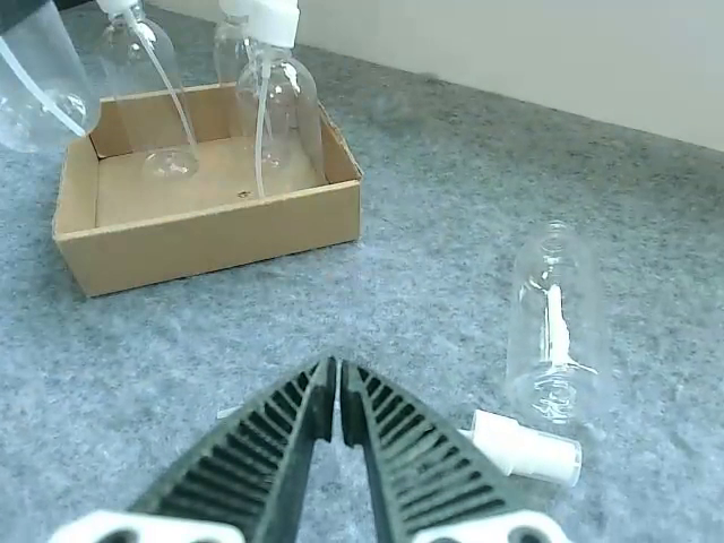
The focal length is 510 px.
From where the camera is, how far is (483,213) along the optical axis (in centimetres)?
32.1

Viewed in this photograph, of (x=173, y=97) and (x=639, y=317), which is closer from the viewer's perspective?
(x=639, y=317)

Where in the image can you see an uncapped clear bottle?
(551, 324)

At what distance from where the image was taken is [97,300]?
10.44 inches

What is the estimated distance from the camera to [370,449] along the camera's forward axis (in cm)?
10.0

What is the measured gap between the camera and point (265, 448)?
3.81 inches

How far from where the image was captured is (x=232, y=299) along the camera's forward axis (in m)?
0.267

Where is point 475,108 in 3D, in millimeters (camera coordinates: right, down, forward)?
(83, -135, 420)

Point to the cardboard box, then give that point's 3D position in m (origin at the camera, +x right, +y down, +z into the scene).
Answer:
(205,233), at (-0.086, -0.020, 0.259)

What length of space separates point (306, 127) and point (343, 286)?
8.7 centimetres

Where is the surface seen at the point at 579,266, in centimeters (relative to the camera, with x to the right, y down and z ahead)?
(11.2, -0.3, 28.1)

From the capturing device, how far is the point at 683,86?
0.361m

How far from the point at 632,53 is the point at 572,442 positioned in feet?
0.985

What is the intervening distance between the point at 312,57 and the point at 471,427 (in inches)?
15.86

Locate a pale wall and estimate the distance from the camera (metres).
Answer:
[542,58], 0.404 metres

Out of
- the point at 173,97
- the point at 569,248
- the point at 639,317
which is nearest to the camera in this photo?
the point at 639,317

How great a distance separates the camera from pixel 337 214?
0.919 feet

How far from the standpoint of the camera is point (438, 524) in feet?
0.254

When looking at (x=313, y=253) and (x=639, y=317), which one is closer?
(x=639, y=317)

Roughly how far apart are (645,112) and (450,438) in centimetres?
37.7
